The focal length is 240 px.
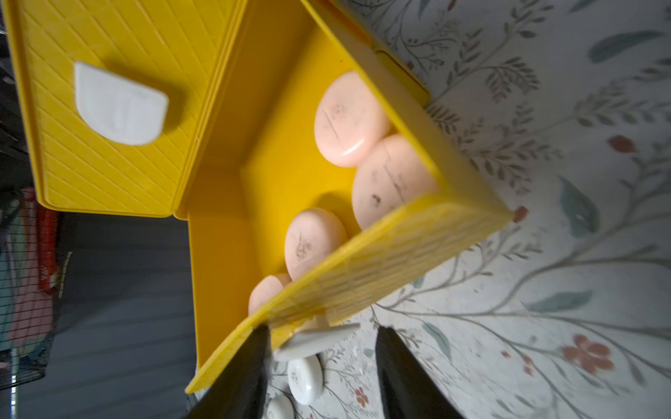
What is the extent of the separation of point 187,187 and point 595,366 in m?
0.26

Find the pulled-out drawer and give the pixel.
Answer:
(380, 254)

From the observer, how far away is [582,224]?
12.2 centimetres

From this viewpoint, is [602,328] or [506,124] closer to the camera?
[602,328]

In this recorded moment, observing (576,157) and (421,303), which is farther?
(421,303)

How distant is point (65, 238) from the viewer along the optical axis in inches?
16.66

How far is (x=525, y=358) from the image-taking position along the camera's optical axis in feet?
0.43

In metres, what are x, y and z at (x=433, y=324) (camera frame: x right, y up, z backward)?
(0.080, -0.082, -0.172)

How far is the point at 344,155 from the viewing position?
117 millimetres

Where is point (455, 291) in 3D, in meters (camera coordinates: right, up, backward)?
(0.091, -0.056, -0.164)

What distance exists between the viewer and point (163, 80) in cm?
12.4

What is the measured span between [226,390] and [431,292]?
0.16 m

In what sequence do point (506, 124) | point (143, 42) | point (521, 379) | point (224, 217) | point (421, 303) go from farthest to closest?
point (224, 217)
point (421, 303)
point (506, 124)
point (521, 379)
point (143, 42)

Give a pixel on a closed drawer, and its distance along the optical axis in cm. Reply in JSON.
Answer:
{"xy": [91, 174], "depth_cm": 14.9}

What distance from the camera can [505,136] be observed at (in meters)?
0.15

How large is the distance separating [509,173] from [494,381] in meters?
0.12

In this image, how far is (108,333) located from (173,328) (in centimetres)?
13.0

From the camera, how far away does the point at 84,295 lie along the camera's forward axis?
1.694ft

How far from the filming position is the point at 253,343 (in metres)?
0.08
